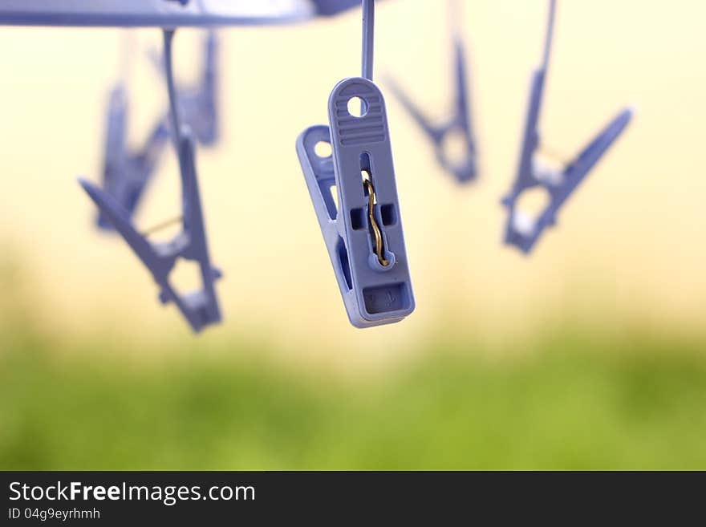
Estimate how far from the lens the clothespin jaw at (359, 205) is. -> about 33.6 centimetres
Where along the depth axis is pixel (113, 2), counting from the camera? -> about 36.2 centimetres
what is distance of pixel (311, 145) to the camera -> about 35.7 centimetres
how far away is pixel (348, 211) from the camera in this shot -> about 33.5 centimetres
